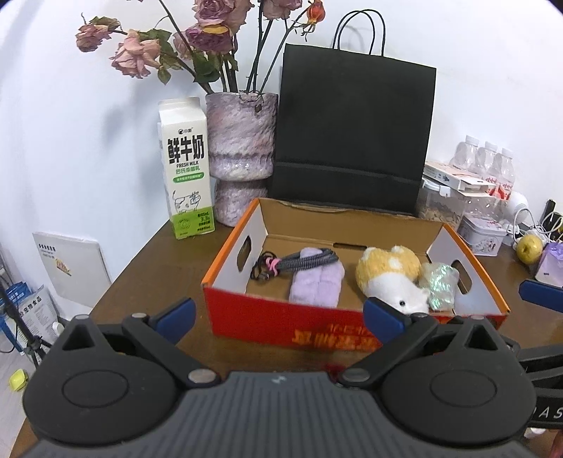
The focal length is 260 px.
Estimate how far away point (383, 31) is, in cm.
36.0
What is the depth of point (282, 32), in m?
0.390
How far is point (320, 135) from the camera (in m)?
0.385
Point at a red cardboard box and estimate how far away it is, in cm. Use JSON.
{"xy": [247, 309], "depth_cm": 22.3}
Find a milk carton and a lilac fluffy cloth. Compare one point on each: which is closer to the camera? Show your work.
Milk carton: pixel (182, 126), depth ≈ 34.6 cm
Lilac fluffy cloth: pixel (313, 286), depth ≈ 28.3 cm
Compare the depths: 28.3 < 34.6
Closer to the camera: lilac fluffy cloth
